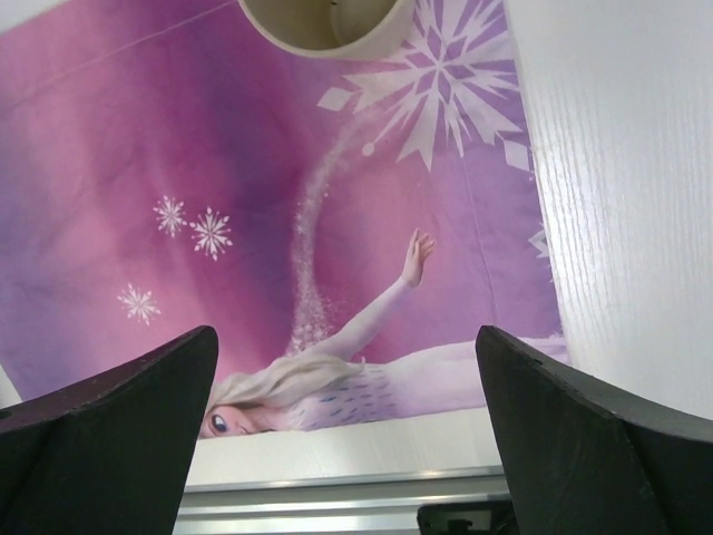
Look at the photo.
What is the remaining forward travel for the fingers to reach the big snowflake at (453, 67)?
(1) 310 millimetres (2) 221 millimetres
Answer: 2
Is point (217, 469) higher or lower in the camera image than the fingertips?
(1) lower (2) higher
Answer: 1
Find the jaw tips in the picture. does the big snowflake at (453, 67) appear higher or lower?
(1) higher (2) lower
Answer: 1
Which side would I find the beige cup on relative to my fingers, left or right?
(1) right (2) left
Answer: 2
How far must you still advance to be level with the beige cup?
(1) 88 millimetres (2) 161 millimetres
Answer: 2
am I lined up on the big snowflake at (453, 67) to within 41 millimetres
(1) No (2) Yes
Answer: 1
